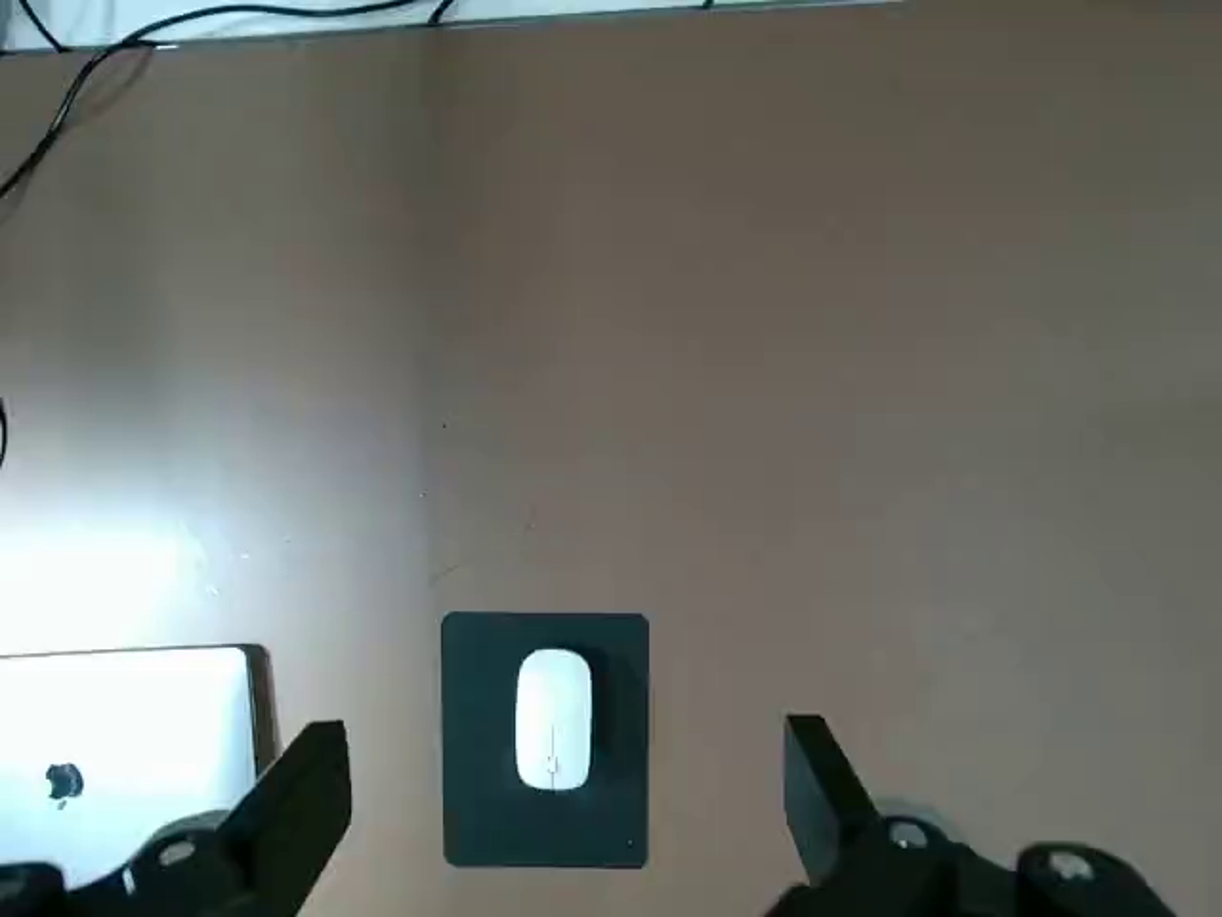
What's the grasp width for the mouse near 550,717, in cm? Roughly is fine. 6 centimeters
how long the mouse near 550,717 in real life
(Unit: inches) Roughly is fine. 4 inches
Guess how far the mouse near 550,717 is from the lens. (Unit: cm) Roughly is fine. 56 centimeters
